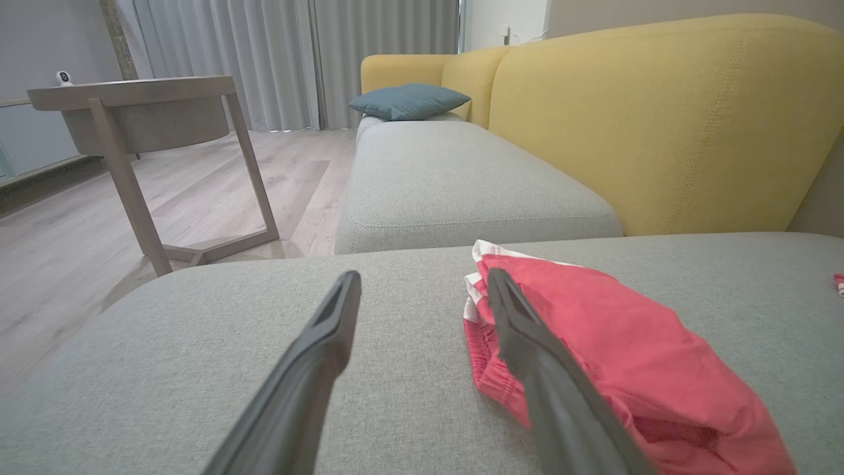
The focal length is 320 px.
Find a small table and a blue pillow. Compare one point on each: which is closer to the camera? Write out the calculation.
Small table: pixel (132, 105), depth ≈ 68.7 cm
Blue pillow: pixel (408, 101), depth ≈ 155.5 cm
Depths: 68.7 < 155.5
Answer: small table
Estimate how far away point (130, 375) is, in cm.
24.4
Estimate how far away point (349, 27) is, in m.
3.074
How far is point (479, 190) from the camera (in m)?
0.643
